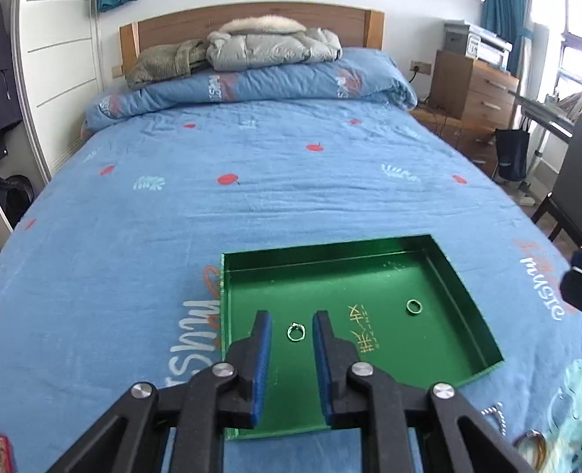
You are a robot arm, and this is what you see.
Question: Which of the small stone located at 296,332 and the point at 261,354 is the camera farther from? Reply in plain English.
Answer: As for the small stone located at 296,332 and the point at 261,354, the farther away is the small stone located at 296,332.

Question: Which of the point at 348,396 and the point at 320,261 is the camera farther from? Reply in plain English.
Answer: As for the point at 348,396 and the point at 320,261, the farther away is the point at 320,261.

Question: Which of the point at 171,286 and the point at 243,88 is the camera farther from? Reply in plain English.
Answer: As for the point at 171,286 and the point at 243,88, the farther away is the point at 243,88.

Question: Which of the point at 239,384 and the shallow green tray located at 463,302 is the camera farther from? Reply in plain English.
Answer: As for the point at 239,384 and the shallow green tray located at 463,302, the farther away is the shallow green tray located at 463,302.

